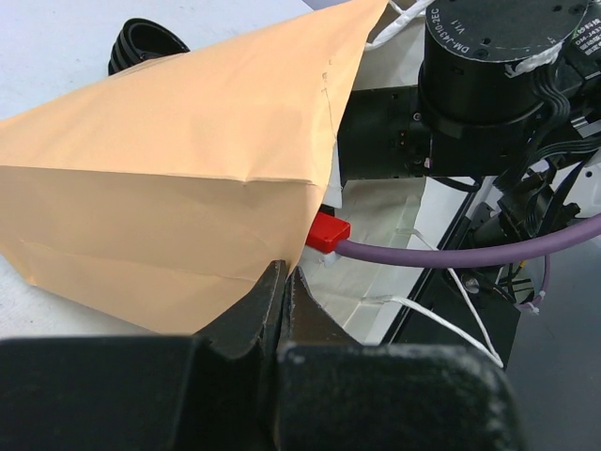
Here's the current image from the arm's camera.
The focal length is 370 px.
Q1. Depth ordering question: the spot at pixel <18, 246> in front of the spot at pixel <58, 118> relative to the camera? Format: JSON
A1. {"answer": false}

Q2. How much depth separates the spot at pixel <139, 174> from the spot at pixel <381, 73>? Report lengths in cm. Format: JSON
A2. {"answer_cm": 7.4}

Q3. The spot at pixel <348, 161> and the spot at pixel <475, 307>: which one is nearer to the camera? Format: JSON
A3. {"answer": "spot at pixel <348, 161>"}

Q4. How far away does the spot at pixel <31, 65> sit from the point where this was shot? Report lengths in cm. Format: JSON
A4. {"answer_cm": 40.9}

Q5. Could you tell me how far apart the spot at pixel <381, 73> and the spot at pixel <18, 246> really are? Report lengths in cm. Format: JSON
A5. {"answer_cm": 26.9}

